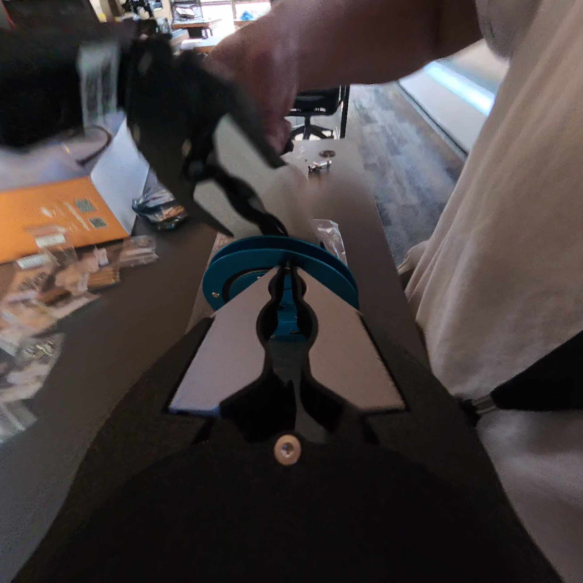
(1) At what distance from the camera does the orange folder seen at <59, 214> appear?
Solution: Approx. 29.9 centimetres.
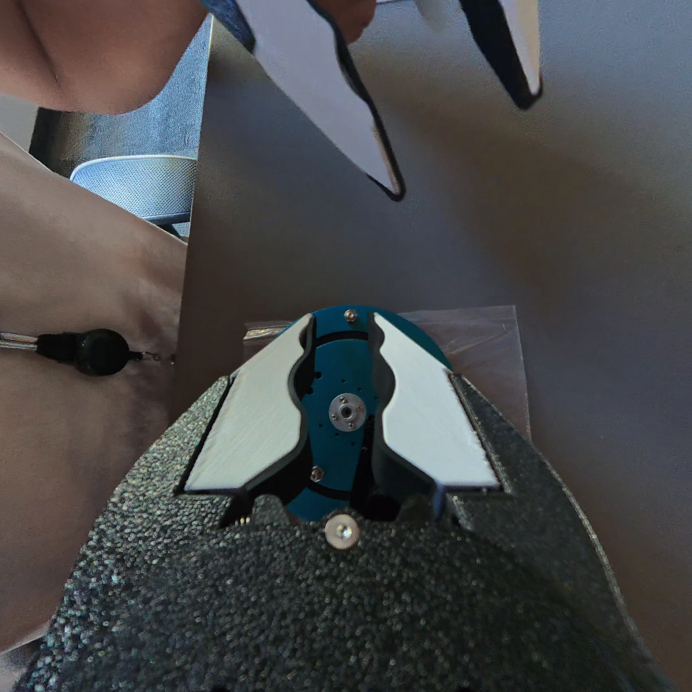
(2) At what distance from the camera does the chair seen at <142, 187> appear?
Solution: Approx. 36.9 centimetres.
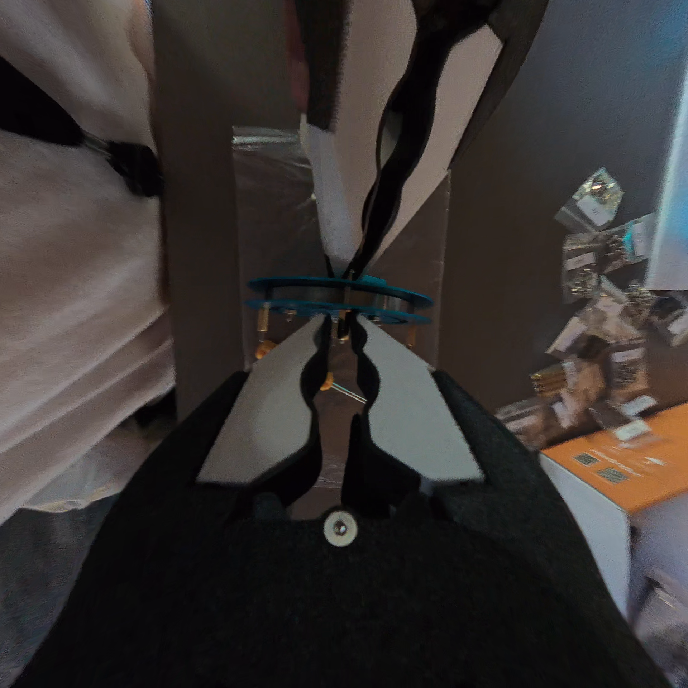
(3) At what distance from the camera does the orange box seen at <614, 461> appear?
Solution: Approx. 26.8 centimetres.
